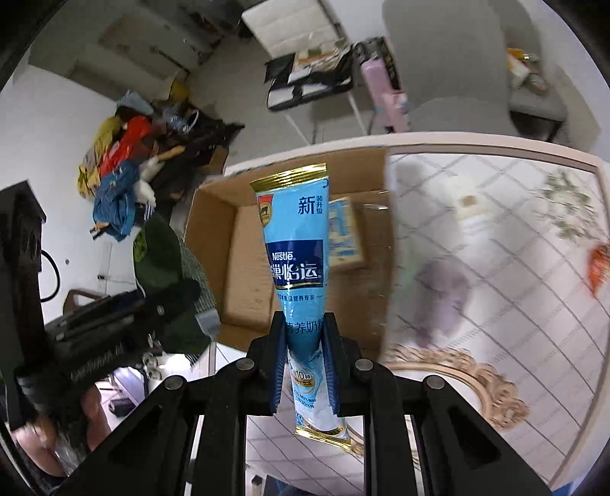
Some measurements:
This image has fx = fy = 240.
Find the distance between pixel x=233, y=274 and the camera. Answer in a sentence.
The z-distance from the camera to pixel x=233, y=274 is 0.471 m.
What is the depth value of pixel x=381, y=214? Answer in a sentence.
Relative to the camera, pixel x=381, y=214 sits at a depth of 0.355 m.
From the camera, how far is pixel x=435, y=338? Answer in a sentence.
Seen from the camera, pixel x=435, y=338 lies at a depth of 0.293 m.
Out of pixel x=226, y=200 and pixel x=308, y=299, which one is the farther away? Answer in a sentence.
Depth comparison of pixel x=226, y=200 and pixel x=308, y=299: the farther is pixel x=226, y=200.
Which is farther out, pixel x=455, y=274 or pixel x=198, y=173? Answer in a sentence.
Between pixel x=455, y=274 and pixel x=198, y=173, the object deeper in the scene is pixel x=198, y=173.
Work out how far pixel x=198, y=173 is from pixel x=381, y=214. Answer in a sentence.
Going straight from pixel x=198, y=173 to pixel x=381, y=214 covers 2.112 m.
